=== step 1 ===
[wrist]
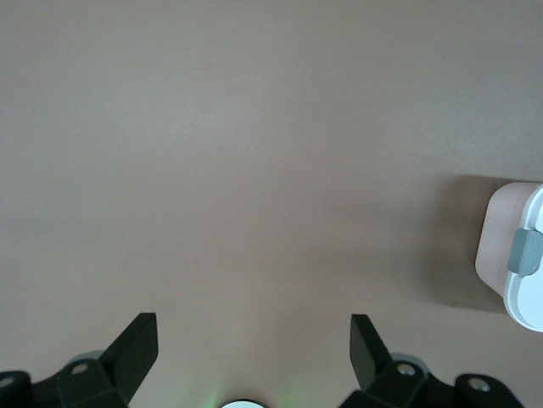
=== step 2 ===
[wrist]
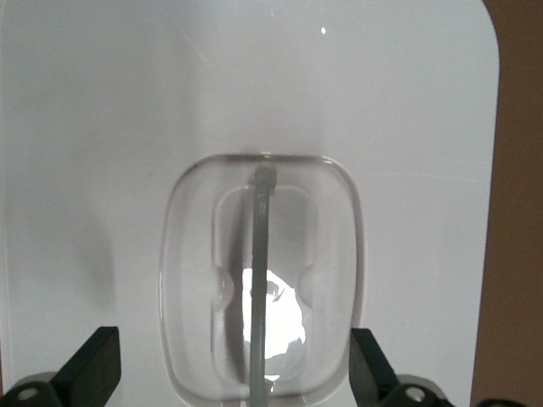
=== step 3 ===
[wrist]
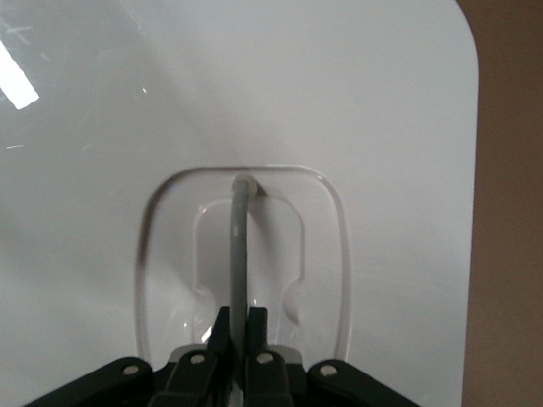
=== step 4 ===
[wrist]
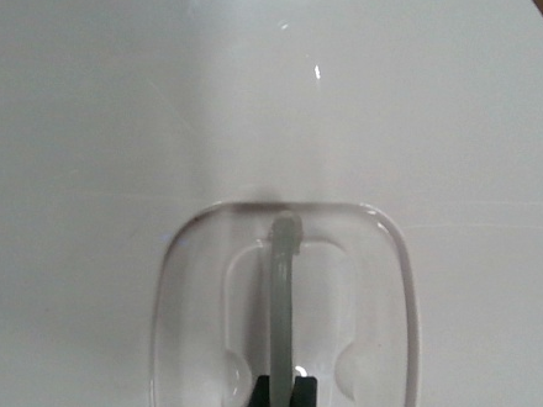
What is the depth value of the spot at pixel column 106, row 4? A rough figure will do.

Roughly 6 inches.

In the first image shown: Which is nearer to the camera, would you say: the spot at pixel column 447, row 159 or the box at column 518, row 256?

The box at column 518, row 256 is nearer the lens.

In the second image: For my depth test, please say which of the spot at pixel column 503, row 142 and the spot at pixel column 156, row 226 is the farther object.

It's the spot at pixel column 503, row 142.

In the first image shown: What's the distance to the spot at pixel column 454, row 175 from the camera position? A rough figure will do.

About 24 inches from the camera.

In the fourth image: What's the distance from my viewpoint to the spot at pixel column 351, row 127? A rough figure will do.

7 inches, roughly.

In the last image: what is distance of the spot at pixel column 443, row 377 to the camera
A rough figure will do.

Its depth is about 7 inches.

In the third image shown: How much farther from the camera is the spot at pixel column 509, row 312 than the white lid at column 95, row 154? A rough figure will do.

My estimate is 14 inches.

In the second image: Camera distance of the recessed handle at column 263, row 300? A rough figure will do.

7 inches, roughly.

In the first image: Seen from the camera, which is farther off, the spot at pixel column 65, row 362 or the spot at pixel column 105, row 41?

Looks like the spot at pixel column 65, row 362.

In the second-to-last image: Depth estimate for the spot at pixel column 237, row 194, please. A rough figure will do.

Maybe 6 inches.

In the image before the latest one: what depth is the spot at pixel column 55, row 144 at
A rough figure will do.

Somewhere near 6 inches.

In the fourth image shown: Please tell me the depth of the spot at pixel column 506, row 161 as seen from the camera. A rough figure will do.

I'd estimate 7 inches.

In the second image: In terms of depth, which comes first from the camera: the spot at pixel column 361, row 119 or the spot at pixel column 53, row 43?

The spot at pixel column 53, row 43 is in front.

